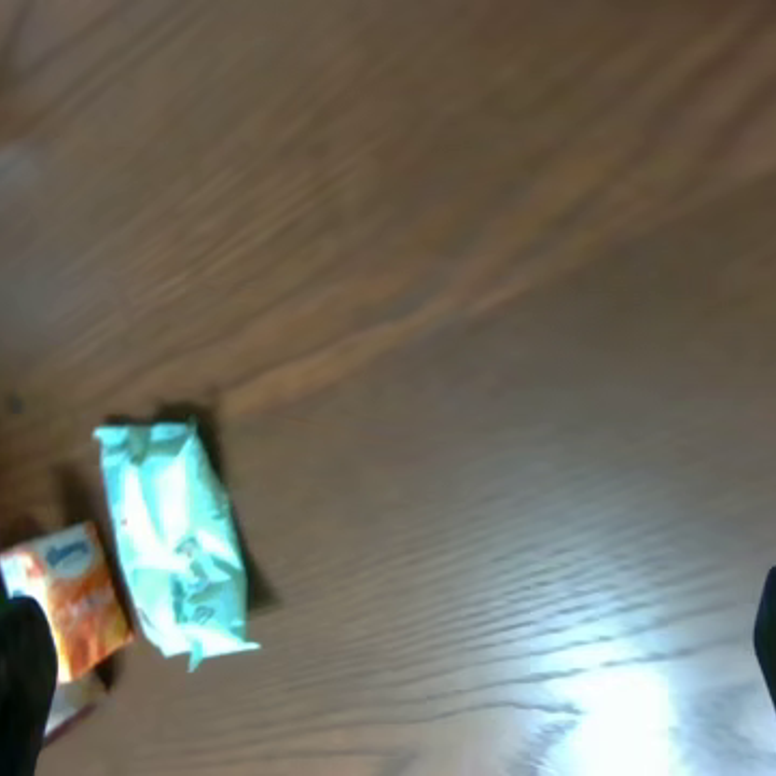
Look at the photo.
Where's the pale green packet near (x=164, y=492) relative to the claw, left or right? Left
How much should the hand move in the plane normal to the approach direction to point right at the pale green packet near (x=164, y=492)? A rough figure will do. 11 centimetres left / 12 centimetres down
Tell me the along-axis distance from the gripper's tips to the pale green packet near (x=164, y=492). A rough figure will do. 22 centimetres
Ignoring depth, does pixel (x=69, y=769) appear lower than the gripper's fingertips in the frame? Yes
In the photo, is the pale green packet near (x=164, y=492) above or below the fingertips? Above
